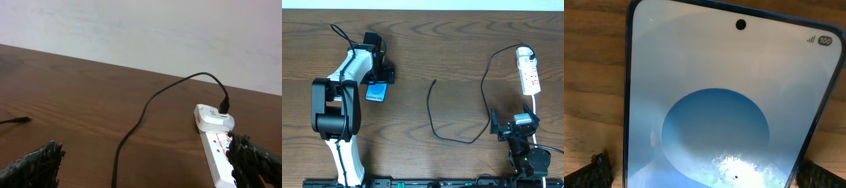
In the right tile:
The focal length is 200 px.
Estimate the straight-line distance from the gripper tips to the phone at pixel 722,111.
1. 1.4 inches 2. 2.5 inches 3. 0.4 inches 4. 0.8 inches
1

